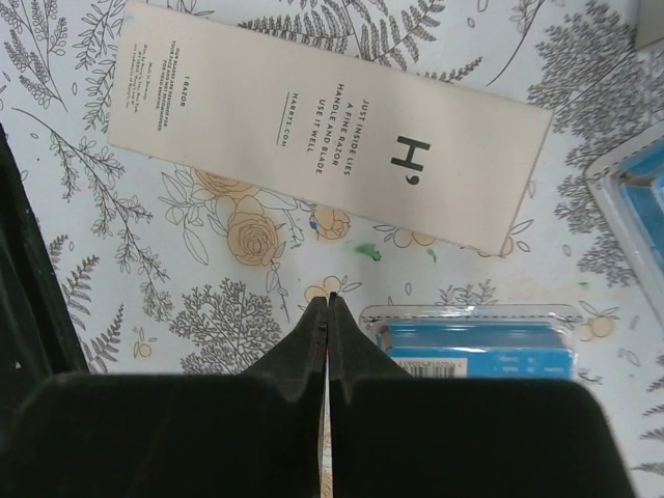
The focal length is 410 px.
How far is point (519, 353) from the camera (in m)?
0.175
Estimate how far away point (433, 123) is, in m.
0.175
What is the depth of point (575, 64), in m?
0.168
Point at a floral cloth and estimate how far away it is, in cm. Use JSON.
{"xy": [188, 269], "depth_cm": 21.0}
